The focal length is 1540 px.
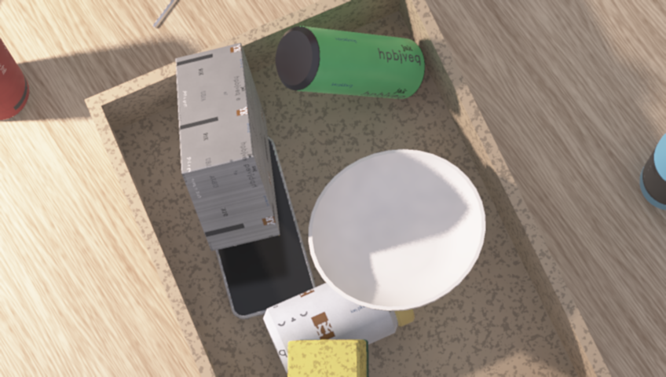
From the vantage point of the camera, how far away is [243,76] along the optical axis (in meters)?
1.27

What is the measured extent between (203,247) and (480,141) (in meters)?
0.26

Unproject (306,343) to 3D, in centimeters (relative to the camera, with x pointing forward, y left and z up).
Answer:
(122.4, 2.1, -12.3)

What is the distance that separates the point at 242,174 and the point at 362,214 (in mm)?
135

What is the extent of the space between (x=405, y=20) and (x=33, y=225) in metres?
0.38

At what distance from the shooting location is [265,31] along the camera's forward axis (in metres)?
1.32

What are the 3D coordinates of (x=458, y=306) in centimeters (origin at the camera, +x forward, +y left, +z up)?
(132.2, -10.8, -10.1)

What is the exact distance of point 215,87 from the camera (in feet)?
4.16

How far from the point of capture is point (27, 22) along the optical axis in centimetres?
140.4

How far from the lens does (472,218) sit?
125.7 cm

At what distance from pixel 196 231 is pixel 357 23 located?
9.28 inches

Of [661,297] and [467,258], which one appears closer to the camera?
[467,258]

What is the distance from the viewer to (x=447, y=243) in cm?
127.1

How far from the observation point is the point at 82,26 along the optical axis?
140.2 centimetres

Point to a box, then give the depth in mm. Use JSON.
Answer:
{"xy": [225, 148], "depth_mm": 1208}

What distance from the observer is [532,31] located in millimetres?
1392

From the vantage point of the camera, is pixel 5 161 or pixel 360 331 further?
pixel 5 161

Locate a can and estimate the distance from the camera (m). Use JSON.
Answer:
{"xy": [349, 63], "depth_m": 1.270}
